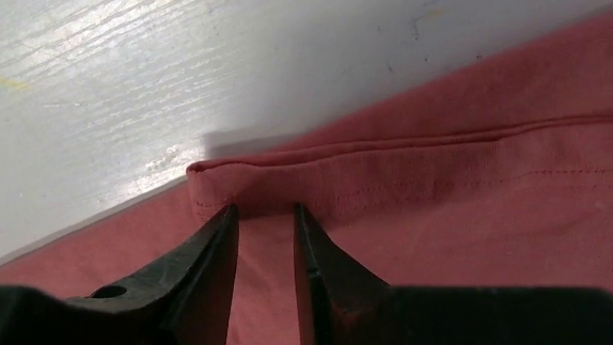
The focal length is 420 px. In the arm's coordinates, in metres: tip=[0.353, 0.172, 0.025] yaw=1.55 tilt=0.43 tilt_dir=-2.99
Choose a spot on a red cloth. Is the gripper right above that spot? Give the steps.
Red cloth: pixel (471, 178)
Spot straight below the gripper: (266, 211)
Gap right in the picture ≈ 0.070 m
Gap up in the picture ≈ 0.014 m
Picture right, in the arm's axes = (cos(yaw), sin(yaw)) = (cos(1.55), sin(1.55)) = (0.021, 1.000)
Picture up, in the arm's axes = (-sin(yaw), cos(yaw)) = (-1.000, 0.021)
Move = gap right × picture right + gap up × picture up = 0.070 × (0.021, 1.000) + 0.014 × (-1.000, 0.021) = (-0.013, 0.070) m
Target = tip + move = (0.353, 0.172) + (-0.013, 0.070) = (0.340, 0.242) m
Distance to move = √((-0.013)² + 0.070²) = 0.071 m
Lined up (within 0.02 m)? 0.071 ≥ 0.02, so no
